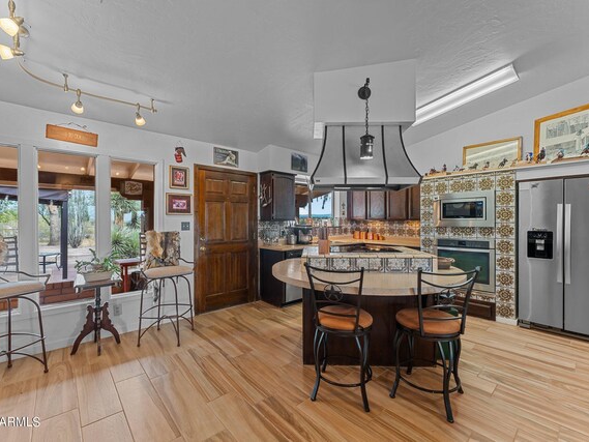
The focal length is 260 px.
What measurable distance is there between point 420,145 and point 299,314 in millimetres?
3581

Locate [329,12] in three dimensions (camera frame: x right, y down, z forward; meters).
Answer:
(0.24, -1.39, 1.73)

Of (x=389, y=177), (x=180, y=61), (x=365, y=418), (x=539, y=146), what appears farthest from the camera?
(x=539, y=146)

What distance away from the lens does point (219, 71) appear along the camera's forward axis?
2.27 meters

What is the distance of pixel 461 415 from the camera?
175 centimetres

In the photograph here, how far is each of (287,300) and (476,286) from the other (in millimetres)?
2619

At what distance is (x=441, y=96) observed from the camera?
312 cm

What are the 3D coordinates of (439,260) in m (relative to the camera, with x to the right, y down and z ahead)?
(1.36, 0.37, 2.42)

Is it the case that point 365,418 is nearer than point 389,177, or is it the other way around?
point 365,418

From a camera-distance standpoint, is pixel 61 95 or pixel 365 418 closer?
pixel 365 418

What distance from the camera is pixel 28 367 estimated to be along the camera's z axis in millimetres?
2350

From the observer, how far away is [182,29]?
1785 millimetres

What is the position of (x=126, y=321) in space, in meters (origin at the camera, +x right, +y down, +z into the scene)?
(-2.01, 1.20, 3.13)

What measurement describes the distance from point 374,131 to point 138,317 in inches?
138

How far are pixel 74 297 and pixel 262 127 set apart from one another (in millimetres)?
2938

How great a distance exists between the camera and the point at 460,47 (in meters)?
2.21

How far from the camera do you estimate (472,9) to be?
1825 millimetres

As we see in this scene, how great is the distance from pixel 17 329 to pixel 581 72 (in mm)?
6494

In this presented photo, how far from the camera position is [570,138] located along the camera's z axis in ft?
9.95

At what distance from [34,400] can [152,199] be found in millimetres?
2177

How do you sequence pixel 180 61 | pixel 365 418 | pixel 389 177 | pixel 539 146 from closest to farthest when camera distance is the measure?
pixel 365 418 → pixel 180 61 → pixel 389 177 → pixel 539 146

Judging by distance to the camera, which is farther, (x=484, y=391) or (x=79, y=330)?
(x=79, y=330)

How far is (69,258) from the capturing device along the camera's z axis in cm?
290
